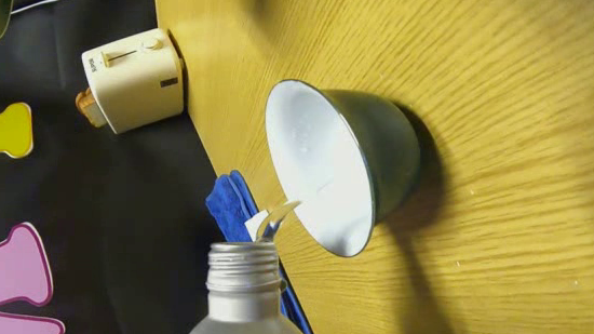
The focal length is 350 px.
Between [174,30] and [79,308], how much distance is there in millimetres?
436

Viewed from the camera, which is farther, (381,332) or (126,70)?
(126,70)

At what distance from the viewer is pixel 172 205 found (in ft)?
1.53

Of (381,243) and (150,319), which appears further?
(150,319)

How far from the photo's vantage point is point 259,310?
3.97 inches

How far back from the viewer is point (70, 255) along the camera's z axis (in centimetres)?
37.0

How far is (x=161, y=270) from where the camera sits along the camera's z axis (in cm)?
41.0

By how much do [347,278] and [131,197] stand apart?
35.6 cm

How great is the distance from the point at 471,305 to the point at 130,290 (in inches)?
15.94

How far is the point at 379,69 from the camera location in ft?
0.46

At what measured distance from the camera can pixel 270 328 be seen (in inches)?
3.91

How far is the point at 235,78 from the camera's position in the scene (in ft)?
0.98

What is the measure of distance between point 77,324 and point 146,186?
0.793 ft

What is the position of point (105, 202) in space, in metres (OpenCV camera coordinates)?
(-0.267, 0.045, 0.430)

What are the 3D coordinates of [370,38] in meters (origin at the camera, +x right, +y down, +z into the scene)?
(0.032, -0.064, 0.137)

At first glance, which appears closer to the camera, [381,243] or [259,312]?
[259,312]

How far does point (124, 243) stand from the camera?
0.41m

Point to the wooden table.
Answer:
(582, 179)

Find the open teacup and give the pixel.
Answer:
(361, 163)
